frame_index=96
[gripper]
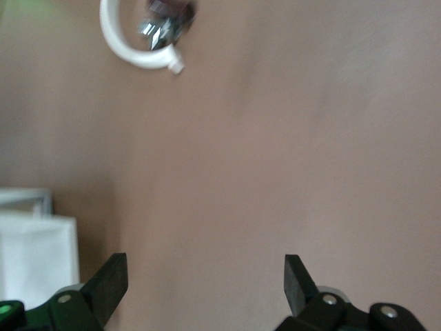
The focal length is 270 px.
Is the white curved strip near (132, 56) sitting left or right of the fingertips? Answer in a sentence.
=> In this image, the white curved strip near (132, 56) sits on the gripper's left.
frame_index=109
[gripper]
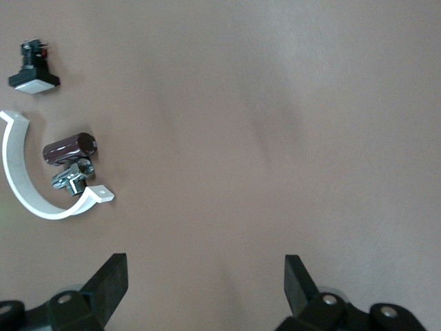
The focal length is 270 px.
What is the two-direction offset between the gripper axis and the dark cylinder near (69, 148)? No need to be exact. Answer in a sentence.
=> Before approaching the dark cylinder near (69, 148), the arm must first move 175 mm to the left and 72 mm up.
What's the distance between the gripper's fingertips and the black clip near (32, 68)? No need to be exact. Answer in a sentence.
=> Measured at the fingertips, my distance to the black clip near (32, 68) is 334 mm.
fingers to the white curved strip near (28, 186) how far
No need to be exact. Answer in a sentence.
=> The white curved strip near (28, 186) lies roughly 344 mm from the fingertips.
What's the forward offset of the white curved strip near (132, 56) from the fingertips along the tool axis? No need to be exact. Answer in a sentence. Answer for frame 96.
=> Measured along the approach axis, the fingertips are short of the white curved strip near (132, 56) by 231 mm.
